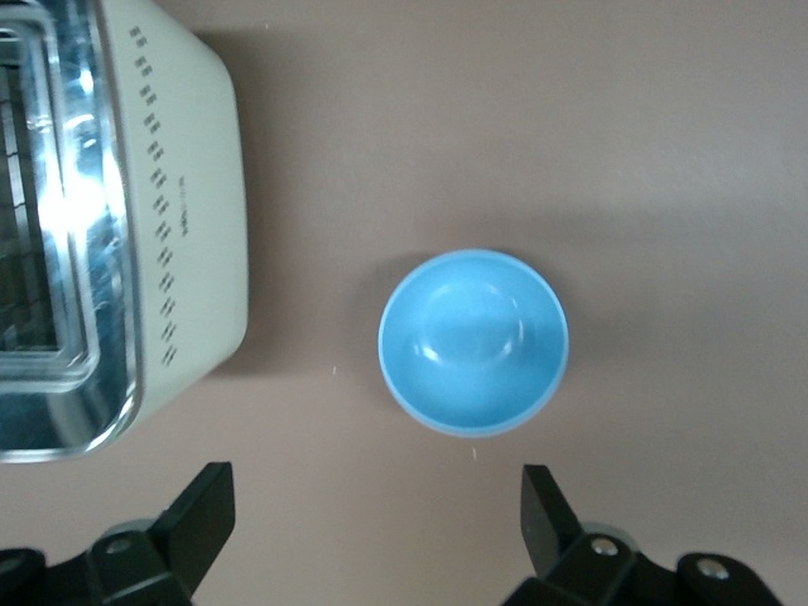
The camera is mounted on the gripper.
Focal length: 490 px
Query: the toaster at (124,221) less than 10 cm from the end effector fingertips
Result: no
Query: need to line up on the blue bowl at (472,331), how much each way
Answer in a sentence.
Result: Relative to where the gripper currently aims, the blue bowl at (472,331) lies 6.1 cm right and 2.5 cm up.
Query: What is the projected distance from the fingertips to the blue bowl at (472,331) along the approach direction? Answer in a sentence.
Result: Only counting the approach direction, the blue bowl at (472,331) is forward of the fingertip plane by 22.2 cm.
